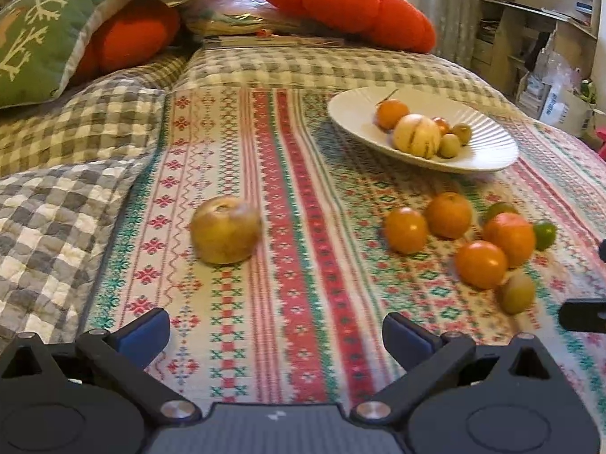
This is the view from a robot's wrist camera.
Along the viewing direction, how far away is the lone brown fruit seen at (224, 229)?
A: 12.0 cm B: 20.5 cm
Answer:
B
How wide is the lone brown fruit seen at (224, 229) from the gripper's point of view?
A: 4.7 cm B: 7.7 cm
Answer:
A
